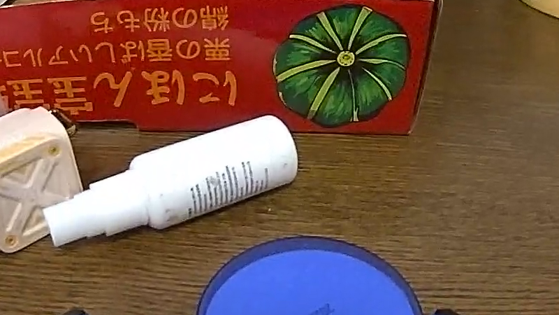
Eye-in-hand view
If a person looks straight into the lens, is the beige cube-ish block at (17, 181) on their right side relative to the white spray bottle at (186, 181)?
yes
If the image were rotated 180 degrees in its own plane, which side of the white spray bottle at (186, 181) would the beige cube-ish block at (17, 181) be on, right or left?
right
